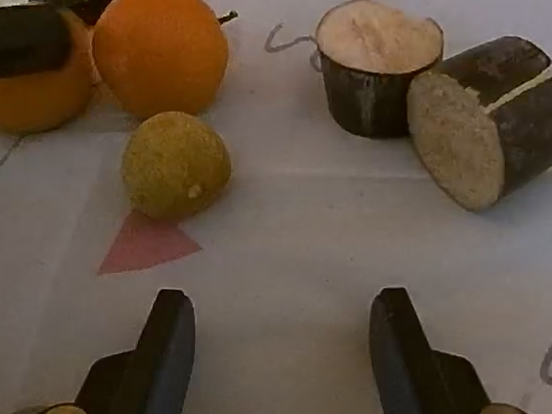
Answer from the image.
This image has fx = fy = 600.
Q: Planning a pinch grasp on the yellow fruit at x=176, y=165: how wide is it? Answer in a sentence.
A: The yellow fruit at x=176, y=165 measures 2.5 centimetres across.
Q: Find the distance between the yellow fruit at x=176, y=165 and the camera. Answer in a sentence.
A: The camera's distance to the yellow fruit at x=176, y=165 comes out to 13.8 centimetres.
